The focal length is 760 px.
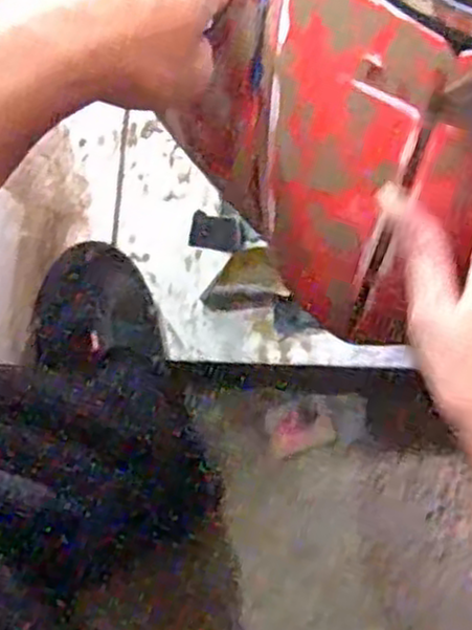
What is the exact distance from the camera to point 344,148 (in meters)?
0.381

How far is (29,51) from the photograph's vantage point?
0.925ft

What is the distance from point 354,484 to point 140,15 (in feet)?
1.858

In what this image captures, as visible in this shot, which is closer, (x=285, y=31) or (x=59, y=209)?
(x=285, y=31)

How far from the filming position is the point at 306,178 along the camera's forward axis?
1.301ft

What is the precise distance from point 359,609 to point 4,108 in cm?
62.9

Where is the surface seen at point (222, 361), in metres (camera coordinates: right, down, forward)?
(-0.012, 0.042, 0.757)

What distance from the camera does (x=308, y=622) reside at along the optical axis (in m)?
0.770

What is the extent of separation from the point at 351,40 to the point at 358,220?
0.094 metres

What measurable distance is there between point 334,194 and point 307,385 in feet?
1.306

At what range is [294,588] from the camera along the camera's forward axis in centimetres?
77.5

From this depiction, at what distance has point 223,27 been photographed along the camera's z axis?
39.8 cm

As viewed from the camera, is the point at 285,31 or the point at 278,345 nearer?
the point at 285,31

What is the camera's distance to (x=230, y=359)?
757 mm

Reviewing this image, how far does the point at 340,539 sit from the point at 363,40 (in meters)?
0.545

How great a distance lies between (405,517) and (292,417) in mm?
142

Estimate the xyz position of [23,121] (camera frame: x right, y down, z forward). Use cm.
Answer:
(-8.0, -7.3, 28.9)

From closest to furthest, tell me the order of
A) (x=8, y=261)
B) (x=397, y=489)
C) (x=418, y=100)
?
(x=418, y=100) → (x=8, y=261) → (x=397, y=489)

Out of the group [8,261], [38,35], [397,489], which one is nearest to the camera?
[38,35]

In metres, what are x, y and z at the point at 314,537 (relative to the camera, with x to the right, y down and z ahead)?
(0.078, 0.210, 0.778)

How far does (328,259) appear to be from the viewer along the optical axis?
0.416 metres

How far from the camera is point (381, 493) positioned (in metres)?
0.766

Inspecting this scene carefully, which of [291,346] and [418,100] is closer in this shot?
[418,100]
